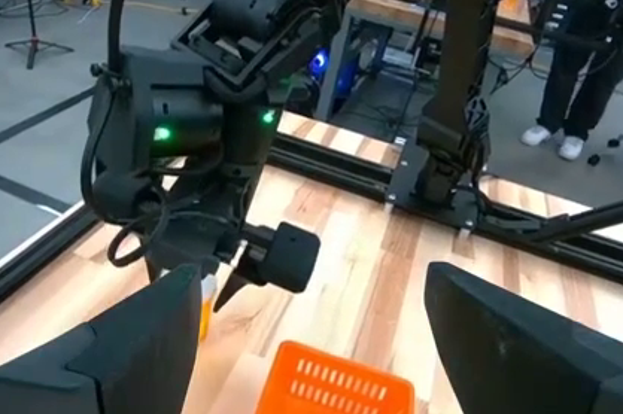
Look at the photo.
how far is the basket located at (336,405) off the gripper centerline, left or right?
Best guess: 4.1 cm right.

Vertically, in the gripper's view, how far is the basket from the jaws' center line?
Offset is 24.9 cm down.

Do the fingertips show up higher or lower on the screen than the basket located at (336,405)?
The fingertips are higher in the photo.

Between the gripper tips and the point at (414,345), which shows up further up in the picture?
The gripper tips are further up in the picture.

